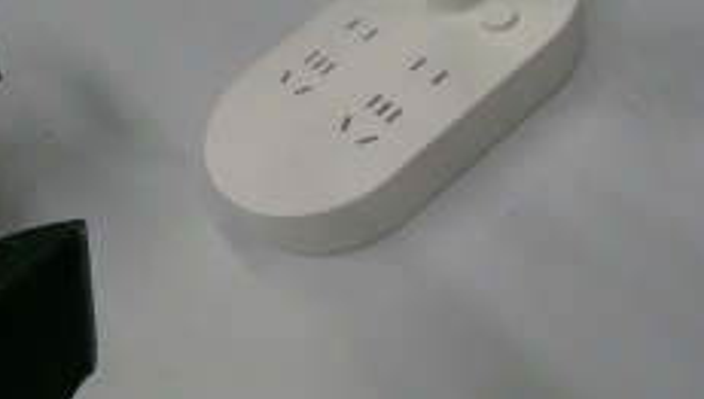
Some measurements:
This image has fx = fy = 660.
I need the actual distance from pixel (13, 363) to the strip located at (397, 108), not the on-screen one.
19.8 centimetres

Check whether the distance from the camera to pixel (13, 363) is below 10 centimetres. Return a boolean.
true

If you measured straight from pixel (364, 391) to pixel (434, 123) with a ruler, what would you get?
10.0 centimetres

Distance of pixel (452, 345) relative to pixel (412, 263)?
3.6 centimetres

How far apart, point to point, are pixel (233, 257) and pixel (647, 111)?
17.7 centimetres

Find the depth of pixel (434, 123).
24.7 centimetres

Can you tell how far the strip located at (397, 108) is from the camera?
25.6 centimetres

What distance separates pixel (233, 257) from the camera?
28.0 centimetres

